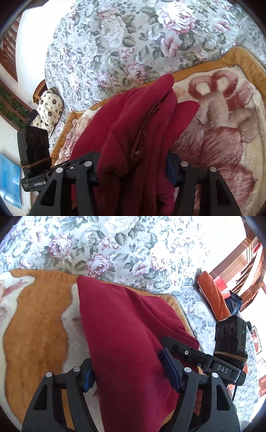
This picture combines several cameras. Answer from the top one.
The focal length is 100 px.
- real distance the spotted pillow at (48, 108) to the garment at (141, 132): 30.9 in
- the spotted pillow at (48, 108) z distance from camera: 21.8 in
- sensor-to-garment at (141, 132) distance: 3.8 in
